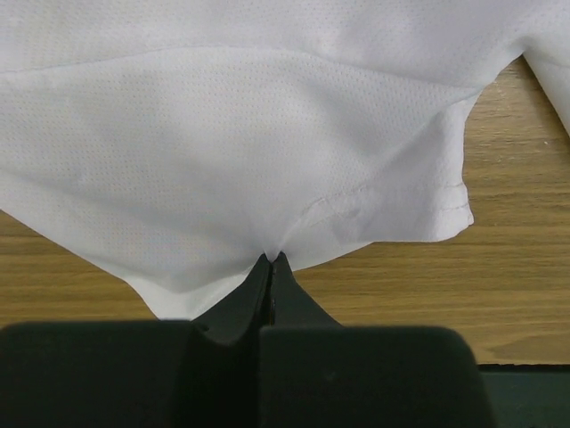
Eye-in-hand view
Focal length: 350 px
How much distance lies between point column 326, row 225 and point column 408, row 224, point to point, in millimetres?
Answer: About 30 millimetres.
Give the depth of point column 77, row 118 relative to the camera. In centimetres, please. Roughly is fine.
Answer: About 11 centimetres.
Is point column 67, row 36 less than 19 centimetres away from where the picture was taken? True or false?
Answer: True.
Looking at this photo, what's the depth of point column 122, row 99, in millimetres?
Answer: About 109 millimetres.
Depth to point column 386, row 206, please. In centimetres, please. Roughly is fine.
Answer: About 13 centimetres.
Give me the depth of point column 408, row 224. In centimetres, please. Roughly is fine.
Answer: About 13 centimetres.
